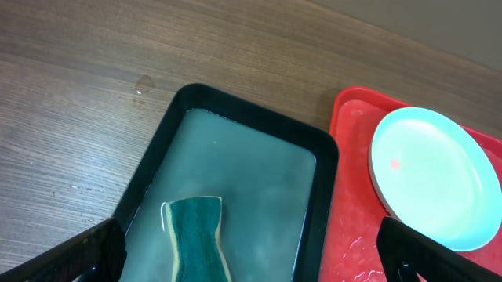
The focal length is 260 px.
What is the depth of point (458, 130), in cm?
35.5
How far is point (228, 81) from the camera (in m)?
0.334
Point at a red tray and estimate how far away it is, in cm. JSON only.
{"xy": [351, 258], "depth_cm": 27.6}
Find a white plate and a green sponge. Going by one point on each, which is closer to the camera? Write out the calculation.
White plate: at (434, 178), depth ~ 33.7 cm
Green sponge: at (192, 212), depth ~ 23.3 cm
Depths: 23.3 < 33.7
Answer: green sponge
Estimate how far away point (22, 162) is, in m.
0.247
